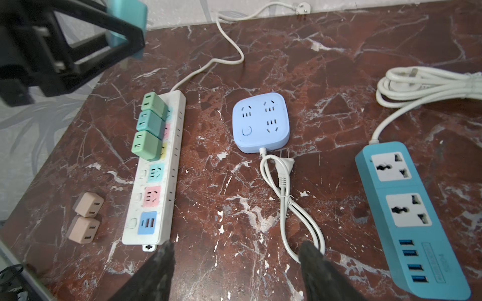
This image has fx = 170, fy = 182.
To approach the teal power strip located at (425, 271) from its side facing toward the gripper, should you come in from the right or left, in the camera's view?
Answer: left
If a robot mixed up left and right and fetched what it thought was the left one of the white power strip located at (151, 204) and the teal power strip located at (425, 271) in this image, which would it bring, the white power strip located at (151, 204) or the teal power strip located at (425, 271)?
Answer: the teal power strip
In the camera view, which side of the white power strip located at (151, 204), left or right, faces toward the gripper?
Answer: right
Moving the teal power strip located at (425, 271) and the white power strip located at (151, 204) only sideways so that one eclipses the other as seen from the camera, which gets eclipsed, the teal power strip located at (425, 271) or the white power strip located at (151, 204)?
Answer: the white power strip
